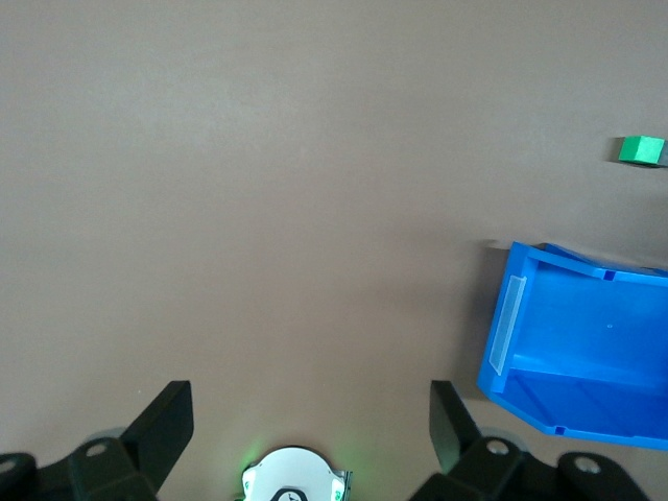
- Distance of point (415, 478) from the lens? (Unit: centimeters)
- 75.2 centimeters.
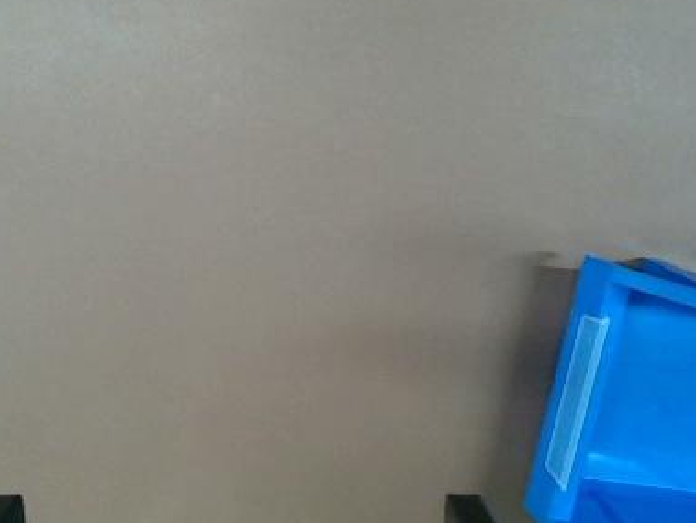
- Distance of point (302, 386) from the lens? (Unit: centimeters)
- 67.8 centimeters.
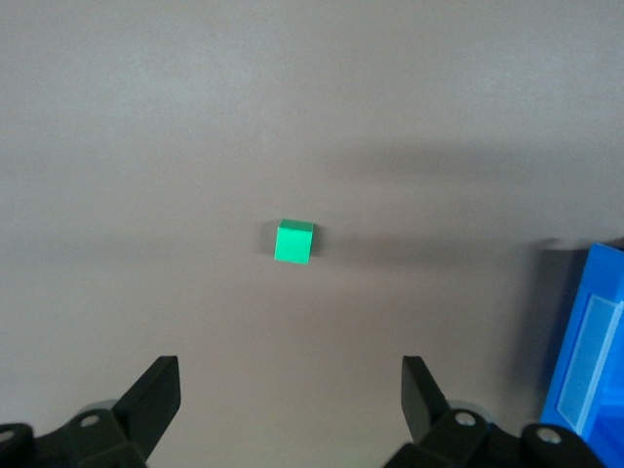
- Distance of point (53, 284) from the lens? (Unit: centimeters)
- 43.9 centimeters.
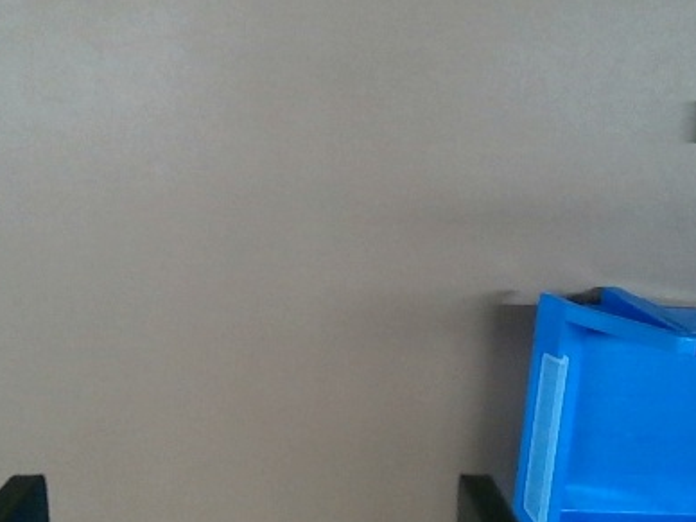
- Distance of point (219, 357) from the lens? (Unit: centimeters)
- 63.6 centimeters.
